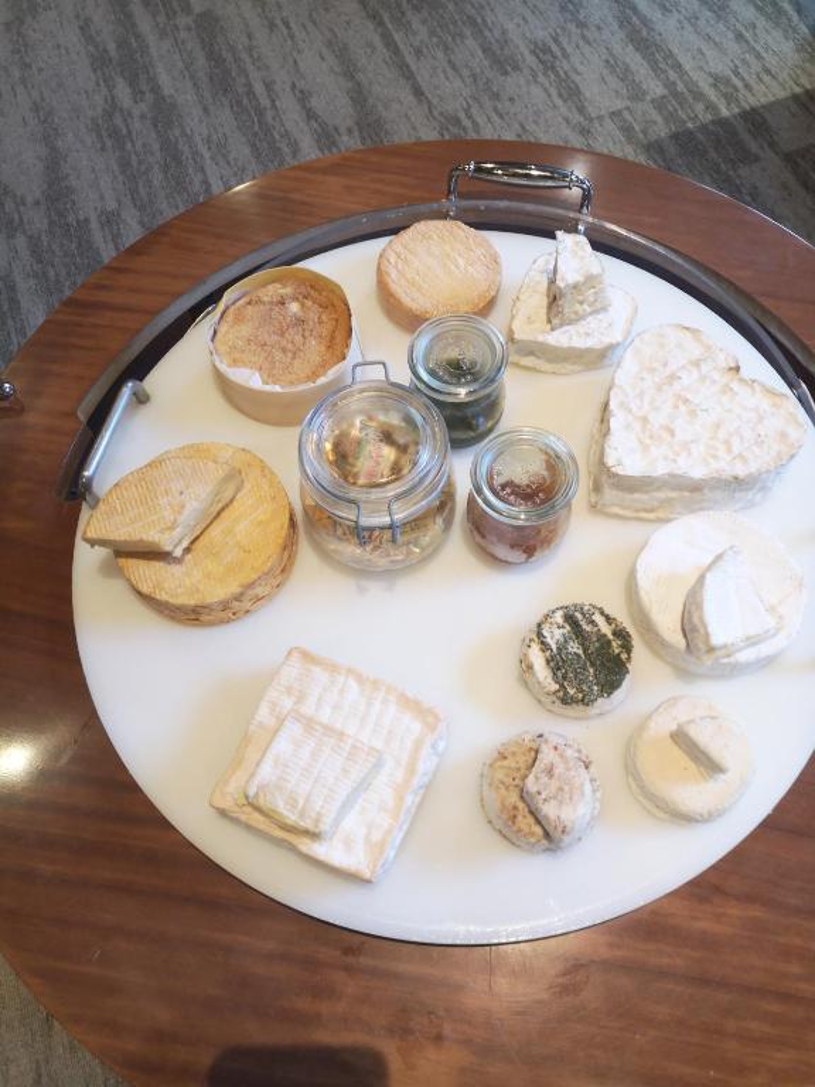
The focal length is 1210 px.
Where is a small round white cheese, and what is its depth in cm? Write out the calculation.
Location: (682, 582)
Edge pixels: (633, 581), (804, 602)
Size in the image = sqrt((804 - 633)**2 + (602 - 581)**2) = 172 px
Physical size ~ 10.8 cm
Depth = focal length * physical size / size in the image = 1210 * 10.8 / 172 = 76.0 cm
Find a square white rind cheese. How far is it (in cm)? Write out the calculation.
Location: (362, 722)
Edge pixels: (283, 660), (396, 847)
Size in the image = sqrt((396 - 283)**2 + (847 - 660)**2) = 218 px
Physical size ~ 13.1 cm
Depth = focal length * physical size / size in the image = 1210 * 13.1 / 218 = 72.7 cm
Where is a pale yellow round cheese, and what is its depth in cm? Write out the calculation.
Location: (224, 549)
Edge pixels: (170, 616), (278, 479)
Size in the image = sqrt((278 - 170)**2 + (616 - 479)**2) = 174 px
Physical size ~ 11.0 cm
Depth = focal length * physical size / size in the image = 1210 * 11.0 / 174 = 76.5 cm
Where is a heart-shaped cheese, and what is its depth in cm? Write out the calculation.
Location: (689, 429)
Edge pixels: (593, 443), (800, 412)
Size in the image = sqrt((800 - 593)**2 + (443 - 412)**2) = 209 px
Physical size ~ 13.6 cm
Depth = focal length * physical size / size in the image = 1210 * 13.6 / 209 = 78.7 cm
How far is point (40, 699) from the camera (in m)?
0.791
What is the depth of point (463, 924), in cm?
71.3
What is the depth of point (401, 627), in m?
0.782
